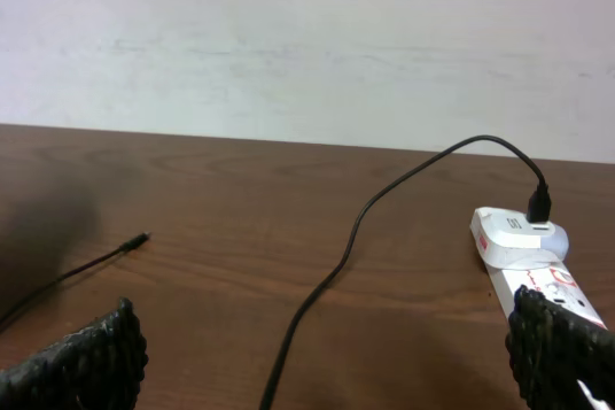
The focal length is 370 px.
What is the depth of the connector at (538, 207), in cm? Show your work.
Actual span ≈ 3.4 cm
Endpoints: (538, 184), (538, 222)
Span in pixels = 222 - 184 = 38 px
Distance = focal length · actual span / span in pixels = 370 · 3.4 / 38 = 33.1 cm
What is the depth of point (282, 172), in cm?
53.6
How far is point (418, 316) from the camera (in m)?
0.31
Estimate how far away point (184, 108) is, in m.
0.63
